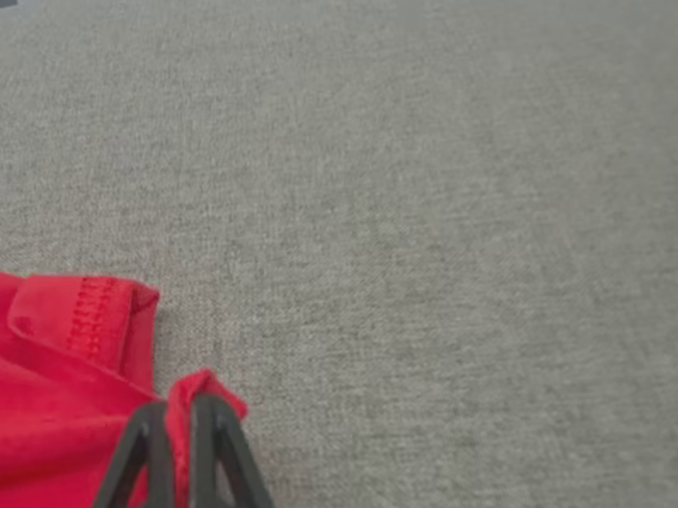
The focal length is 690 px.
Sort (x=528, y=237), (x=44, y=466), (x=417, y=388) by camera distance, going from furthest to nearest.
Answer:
1. (x=528, y=237)
2. (x=417, y=388)
3. (x=44, y=466)

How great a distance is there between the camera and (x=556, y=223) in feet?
0.528

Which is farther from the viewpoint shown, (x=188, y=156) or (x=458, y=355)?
(x=188, y=156)

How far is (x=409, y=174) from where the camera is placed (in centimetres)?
17.6

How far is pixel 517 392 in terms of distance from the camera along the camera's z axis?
130mm

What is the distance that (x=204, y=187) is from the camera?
0.582 ft

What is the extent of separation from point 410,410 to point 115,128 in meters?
0.127

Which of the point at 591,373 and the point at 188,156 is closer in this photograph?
the point at 591,373

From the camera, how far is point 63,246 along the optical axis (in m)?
0.164

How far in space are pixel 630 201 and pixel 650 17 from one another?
8.2 centimetres

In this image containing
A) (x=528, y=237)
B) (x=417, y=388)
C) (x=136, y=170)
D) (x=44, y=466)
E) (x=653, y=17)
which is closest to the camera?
(x=44, y=466)

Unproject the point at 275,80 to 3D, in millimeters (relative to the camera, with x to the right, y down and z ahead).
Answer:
(-20, -51, 214)

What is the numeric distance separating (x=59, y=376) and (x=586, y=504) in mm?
91

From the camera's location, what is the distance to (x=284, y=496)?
0.114 metres

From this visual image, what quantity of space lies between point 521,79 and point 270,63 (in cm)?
7.1

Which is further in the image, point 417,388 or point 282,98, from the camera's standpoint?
point 282,98

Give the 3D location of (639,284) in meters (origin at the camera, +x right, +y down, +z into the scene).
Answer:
(0.056, 0.007, 0.149)

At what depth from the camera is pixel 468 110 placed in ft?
0.636

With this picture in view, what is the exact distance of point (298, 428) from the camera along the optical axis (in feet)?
0.407

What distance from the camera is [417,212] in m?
0.166

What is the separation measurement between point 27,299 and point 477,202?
3.93 inches

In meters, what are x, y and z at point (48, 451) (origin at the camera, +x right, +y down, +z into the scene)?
(-0.048, 0.033, 0.106)

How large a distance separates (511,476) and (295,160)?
0.097 m
